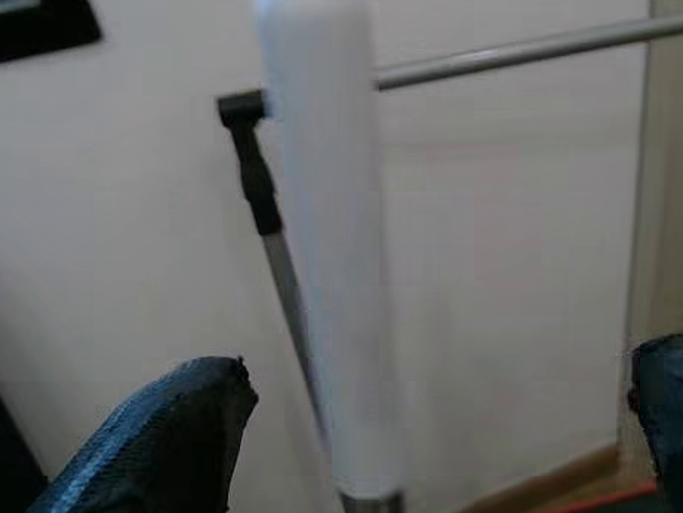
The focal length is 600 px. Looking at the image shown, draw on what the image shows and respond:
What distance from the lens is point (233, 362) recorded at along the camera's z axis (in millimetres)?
98

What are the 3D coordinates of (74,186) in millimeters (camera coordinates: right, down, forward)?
(-245, -65, 567)

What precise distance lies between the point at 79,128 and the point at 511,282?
54.8 centimetres

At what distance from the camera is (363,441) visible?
6.72 inches

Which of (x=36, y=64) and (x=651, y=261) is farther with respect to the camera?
(x=651, y=261)

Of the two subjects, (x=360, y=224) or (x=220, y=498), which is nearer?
(x=220, y=498)

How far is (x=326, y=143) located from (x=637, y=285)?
1.006 m

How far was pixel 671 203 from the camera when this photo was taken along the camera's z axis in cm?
93.5

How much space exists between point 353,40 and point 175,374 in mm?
81

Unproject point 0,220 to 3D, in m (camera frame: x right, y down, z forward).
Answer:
(-0.309, -0.033, 0.561)

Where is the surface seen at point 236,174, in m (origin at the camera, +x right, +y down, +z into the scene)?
(-0.103, -0.081, 0.601)

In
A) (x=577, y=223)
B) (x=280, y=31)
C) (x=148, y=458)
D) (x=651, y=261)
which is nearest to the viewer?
(x=148, y=458)

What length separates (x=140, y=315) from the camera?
2.125ft

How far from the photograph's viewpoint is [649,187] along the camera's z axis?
2.939ft

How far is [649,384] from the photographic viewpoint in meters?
0.089

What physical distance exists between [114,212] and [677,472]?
22.75 inches

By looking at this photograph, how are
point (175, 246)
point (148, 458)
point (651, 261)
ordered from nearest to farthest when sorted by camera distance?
1. point (148, 458)
2. point (175, 246)
3. point (651, 261)

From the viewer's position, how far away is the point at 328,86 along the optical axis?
0.427ft

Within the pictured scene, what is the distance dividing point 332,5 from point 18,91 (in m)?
0.482

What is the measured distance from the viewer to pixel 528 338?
2.792 ft

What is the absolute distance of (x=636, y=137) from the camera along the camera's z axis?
752 millimetres

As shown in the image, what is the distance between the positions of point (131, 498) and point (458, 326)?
757 millimetres

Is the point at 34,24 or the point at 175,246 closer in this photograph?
the point at 34,24
